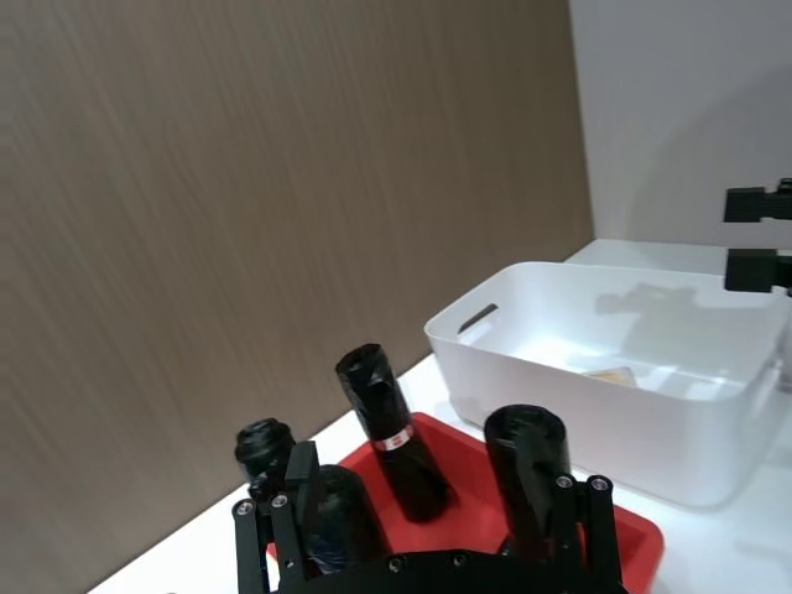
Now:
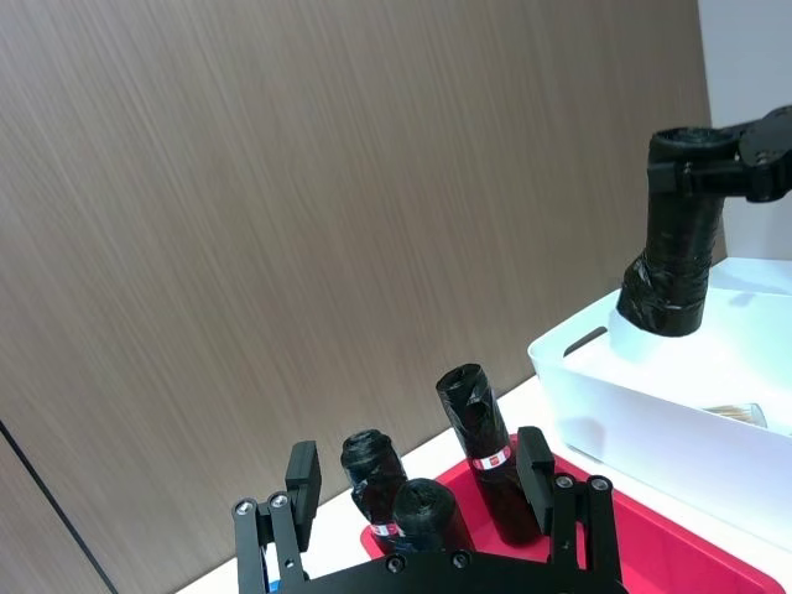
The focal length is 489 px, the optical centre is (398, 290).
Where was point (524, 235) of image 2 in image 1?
[417, 215]
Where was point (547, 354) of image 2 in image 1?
[443, 331]
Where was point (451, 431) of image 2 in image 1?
[352, 413]
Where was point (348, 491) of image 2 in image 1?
[244, 487]
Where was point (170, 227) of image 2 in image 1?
[12, 198]
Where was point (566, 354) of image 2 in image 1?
[460, 331]
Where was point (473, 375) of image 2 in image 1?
[373, 355]
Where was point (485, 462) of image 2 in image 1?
[388, 442]
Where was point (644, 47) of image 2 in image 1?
[525, 35]
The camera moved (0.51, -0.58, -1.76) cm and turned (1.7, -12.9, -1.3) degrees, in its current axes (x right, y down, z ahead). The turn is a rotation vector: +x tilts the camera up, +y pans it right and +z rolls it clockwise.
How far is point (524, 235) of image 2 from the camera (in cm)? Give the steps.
In image 1: (417, 215)
Lens distortion: small
Corrected for the turn = (417, 215) rotated by (-1.7, 12.9, 1.3) degrees = (531, 229)
Shift in x = 531 - 524 = 7 px, too small to triangulate
Estimated depth ≈ 64.6 cm
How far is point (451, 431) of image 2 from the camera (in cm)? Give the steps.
In image 1: (352, 413)
Lens distortion: small
Corrected for the turn = (352, 413) rotated by (-1.7, 12.9, 1.3) degrees = (460, 429)
Shift in x = 460 - 451 = 9 px, too small to triangulate
Estimated depth ≈ 63.0 cm
